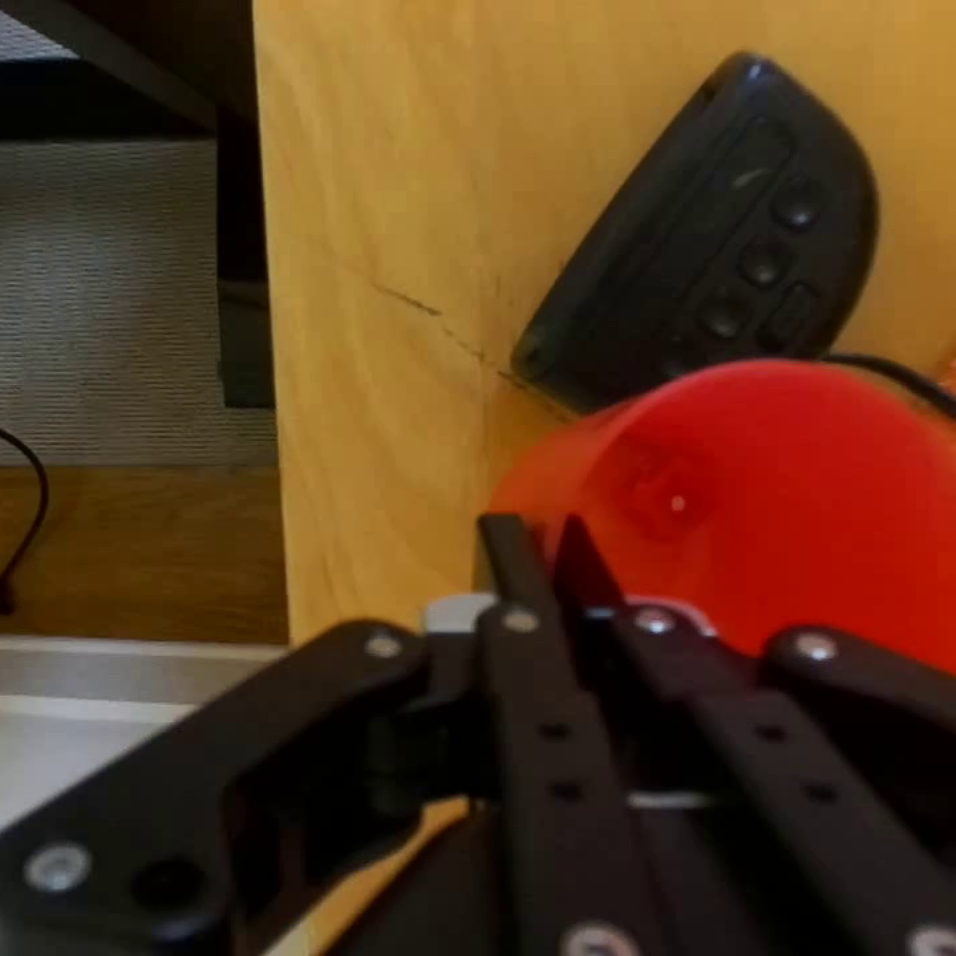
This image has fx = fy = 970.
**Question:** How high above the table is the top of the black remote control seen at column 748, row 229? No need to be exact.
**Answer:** It reaches 0.04 metres.

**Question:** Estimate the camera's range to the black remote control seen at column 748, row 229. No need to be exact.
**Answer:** It's about 0.24 metres away.

